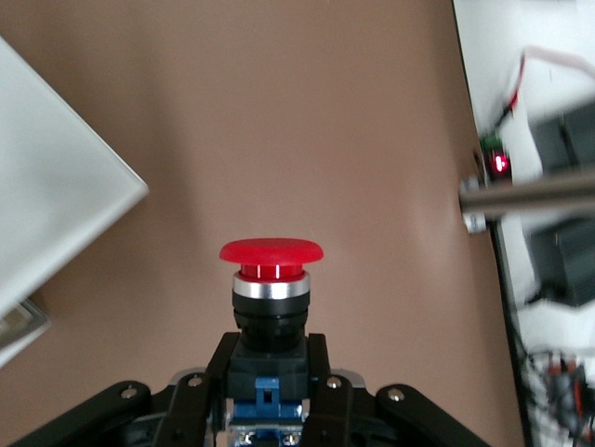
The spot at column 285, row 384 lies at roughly 12.1 centimetres from the camera.
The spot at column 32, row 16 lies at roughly 41.3 centimetres from the camera.
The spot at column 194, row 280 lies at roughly 45.1 centimetres from the camera.
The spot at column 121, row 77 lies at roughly 43.3 centimetres from the camera.
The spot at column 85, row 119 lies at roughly 42.5 centimetres from the camera.
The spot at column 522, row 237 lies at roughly 55.8 centimetres from the camera.
